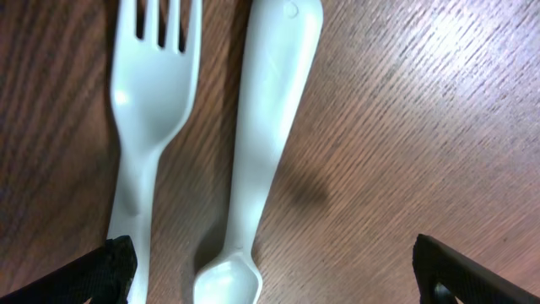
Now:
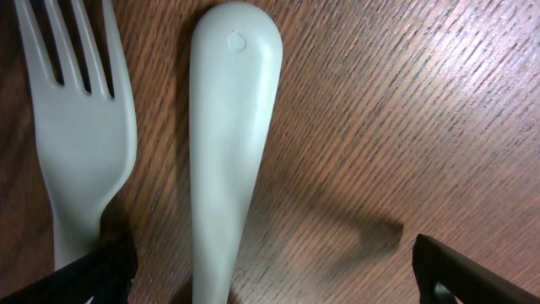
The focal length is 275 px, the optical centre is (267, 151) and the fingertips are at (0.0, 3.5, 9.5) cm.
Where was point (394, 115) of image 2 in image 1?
[402, 80]
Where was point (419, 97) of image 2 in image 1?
[423, 66]
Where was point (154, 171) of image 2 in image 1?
[202, 120]
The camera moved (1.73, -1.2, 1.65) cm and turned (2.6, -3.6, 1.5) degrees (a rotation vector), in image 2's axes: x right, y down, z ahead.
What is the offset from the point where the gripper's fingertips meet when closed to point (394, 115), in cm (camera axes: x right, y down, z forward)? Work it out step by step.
In image 1: (402, 80)
Lens distortion: small
Corrected for the turn = (402, 80) rotated by (-2.6, 3.6, -1.5) degrees = (421, 87)
Parallax in y = 87 - 115 = -28 px
Pixels from centre = 87 - 151 = -64 px
Depth = (focal length × move down - pixels from centre × move ahead) / parallax = (275 × (-1.2) - (-64) × 1.65) / (-28) = (-330 - (-105.6)) / (-28) = -224.4 / (-28) = 8.0 cm
Right of the camera = (x - centre x) × depth / focal length = (394 - 267) × 8.0 / 275 = 3.7 cm
Down from the camera = (y - centre y) × depth / focal length = (115 - 151) × 8.0 / 275 = -1.0 cm
From the fingertips = (right, down, depth) - fingertips = (3.7, -1.0, 8.0) - (0.0, 3.5, 9.5) = (3.7, -4.5, -1.5) cm
Between the fingers? no
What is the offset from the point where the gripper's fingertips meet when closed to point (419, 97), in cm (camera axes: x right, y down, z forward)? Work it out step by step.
In image 1: (423, 66)
Lens distortion: small
Corrected for the turn = (423, 66) rotated by (-2.6, 3.6, -1.5) degrees = (442, 72)
Parallax in y = 72 - 97 = -25 px
Pixels from centre = 72 - 151 = -79 px
Depth = (focal length × move down - pixels from centre × move ahead) / parallax = (275 × (-1.2) - (-79) × 1.65) / (-25) = (-330 - (-130.35)) / (-25) = -199.65 / (-25) = 8.0 cm
Right of the camera = (x - centre x) × depth / focal length = (419 - 267) × 8.0 / 275 = 4.4 cm
Down from the camera = (y - centre y) × depth / focal length = (97 - 151) × 8.0 / 275 = -1.6 cm
From the fingertips = (right, down, depth) - fingertips = (4.4, -1.6, 8.0) - (0.0, 3.5, 9.5) = (4.4, -5.1, -1.5) cm
Between the fingers? no
